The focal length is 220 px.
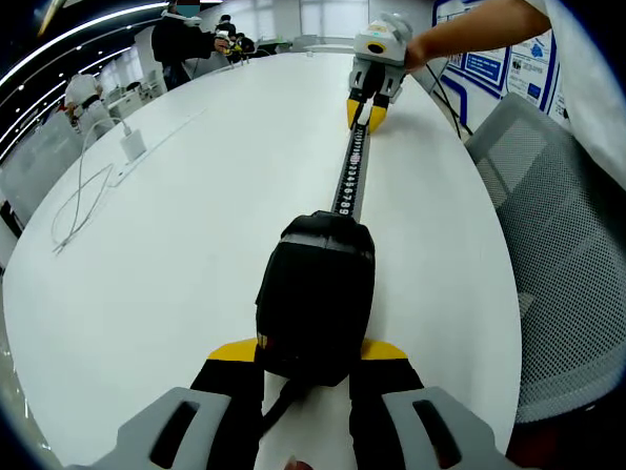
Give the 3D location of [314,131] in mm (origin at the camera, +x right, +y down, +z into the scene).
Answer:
(1, -158, 316)

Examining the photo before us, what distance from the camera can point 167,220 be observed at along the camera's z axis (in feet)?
0.686

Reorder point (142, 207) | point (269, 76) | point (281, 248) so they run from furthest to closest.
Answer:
point (269, 76) > point (142, 207) > point (281, 248)

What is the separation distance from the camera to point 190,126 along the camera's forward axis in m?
0.377

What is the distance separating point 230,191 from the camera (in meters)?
0.231

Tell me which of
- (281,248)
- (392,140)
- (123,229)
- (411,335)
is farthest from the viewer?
(392,140)

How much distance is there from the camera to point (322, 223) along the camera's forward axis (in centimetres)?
8.6

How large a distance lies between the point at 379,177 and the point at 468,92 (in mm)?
3114

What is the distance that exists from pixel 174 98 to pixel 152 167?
0.622m

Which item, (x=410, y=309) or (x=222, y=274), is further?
(x=222, y=274)

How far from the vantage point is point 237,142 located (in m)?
0.305

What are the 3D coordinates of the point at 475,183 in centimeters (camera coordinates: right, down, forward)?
(22.7, -7.3, 24.6)

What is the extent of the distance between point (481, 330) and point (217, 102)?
2.198 ft

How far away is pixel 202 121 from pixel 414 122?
0.431 metres

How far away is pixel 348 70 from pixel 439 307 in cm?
89.6

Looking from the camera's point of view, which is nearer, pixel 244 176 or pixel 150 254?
pixel 150 254

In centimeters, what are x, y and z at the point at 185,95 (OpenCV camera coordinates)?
(-48.4, -53.4, 62.0)

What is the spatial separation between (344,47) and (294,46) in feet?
5.832

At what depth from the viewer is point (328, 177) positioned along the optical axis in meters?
0.243

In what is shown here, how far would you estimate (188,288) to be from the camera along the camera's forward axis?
16.0 centimetres

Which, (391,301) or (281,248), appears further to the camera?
(391,301)

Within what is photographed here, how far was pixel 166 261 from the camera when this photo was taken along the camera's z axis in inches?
6.93

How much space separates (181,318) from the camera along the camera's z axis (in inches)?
5.67
